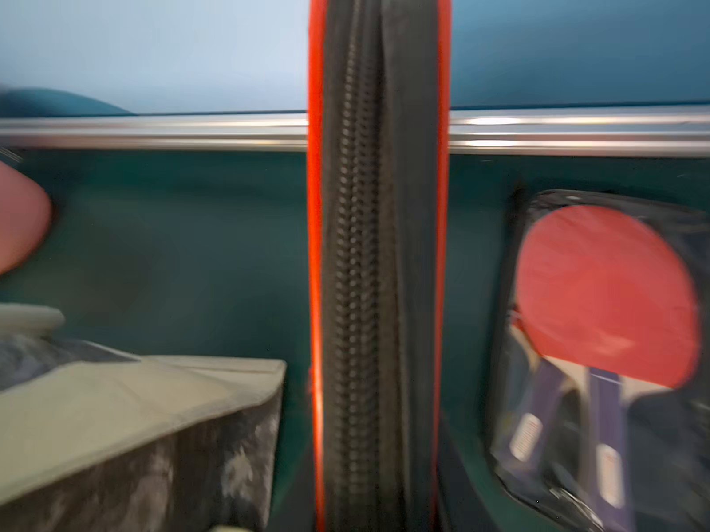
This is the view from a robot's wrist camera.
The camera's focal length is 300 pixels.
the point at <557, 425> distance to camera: 24.2 cm.
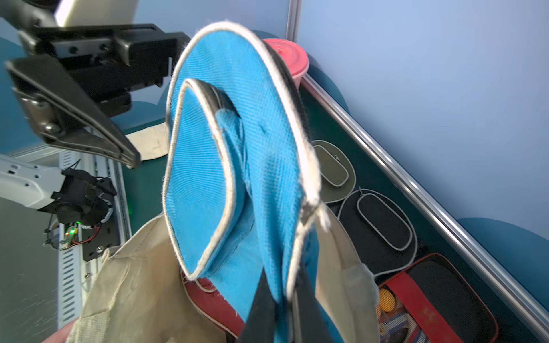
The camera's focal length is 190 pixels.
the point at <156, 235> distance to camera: 27.5 cm.
